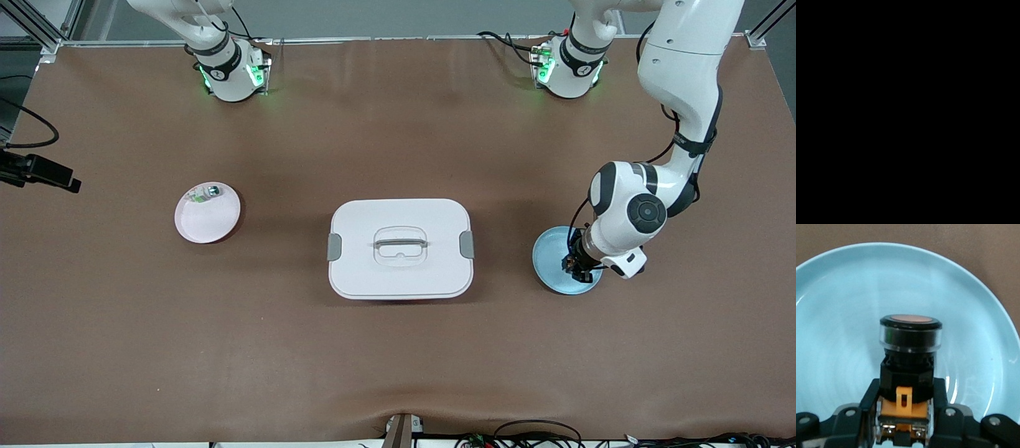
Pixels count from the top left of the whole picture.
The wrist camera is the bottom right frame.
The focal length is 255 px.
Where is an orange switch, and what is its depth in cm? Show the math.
Location: (910, 336)
Endpoints: (884, 358), (934, 358)
Apparent size = 934 − 884 = 50 px
Physical size ≈ 2.7 cm
Depth = focal length × physical size / apparent size = 255 × 2.7 / 50 = 13.8 cm
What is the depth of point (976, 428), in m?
0.113
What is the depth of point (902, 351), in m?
0.129
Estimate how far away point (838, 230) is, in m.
0.167
